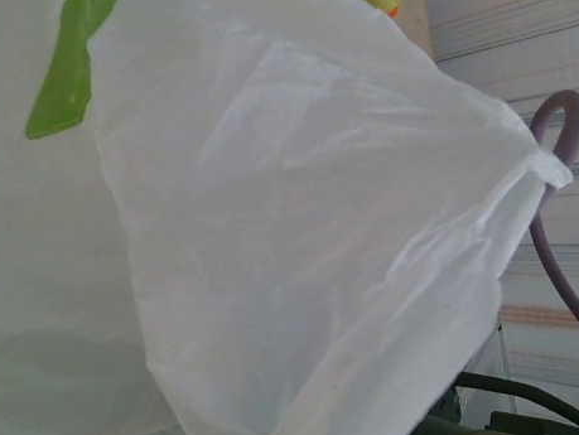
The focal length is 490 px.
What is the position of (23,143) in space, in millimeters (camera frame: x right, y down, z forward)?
(-136, -38, 240)

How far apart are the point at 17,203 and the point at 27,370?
85 millimetres

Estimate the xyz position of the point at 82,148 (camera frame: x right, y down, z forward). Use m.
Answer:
(-0.114, -0.038, 0.262)

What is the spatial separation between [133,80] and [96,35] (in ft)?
0.111

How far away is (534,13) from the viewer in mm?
628

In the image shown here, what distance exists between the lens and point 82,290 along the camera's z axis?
0.854ft

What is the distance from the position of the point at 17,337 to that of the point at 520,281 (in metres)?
0.726

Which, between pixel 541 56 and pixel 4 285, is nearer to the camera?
pixel 4 285

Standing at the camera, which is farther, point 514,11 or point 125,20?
point 514,11

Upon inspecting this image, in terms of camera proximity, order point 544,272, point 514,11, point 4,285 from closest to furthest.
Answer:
point 4,285
point 514,11
point 544,272

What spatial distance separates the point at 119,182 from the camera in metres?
0.246

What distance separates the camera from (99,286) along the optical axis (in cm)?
26.8

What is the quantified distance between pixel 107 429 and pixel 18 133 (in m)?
0.171

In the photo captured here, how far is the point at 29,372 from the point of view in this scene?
236 mm

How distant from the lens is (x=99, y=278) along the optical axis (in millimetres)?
268

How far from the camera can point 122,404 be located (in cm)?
27.7

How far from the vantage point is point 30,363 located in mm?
237

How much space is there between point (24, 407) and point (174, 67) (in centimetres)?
18.7

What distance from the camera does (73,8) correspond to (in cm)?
26.4

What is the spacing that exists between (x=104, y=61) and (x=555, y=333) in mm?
768

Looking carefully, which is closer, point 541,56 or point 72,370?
point 72,370

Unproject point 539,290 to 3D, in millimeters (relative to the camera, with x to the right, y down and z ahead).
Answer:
(369, 109, 762)

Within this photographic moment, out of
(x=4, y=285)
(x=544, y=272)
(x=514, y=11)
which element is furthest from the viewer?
(x=544, y=272)
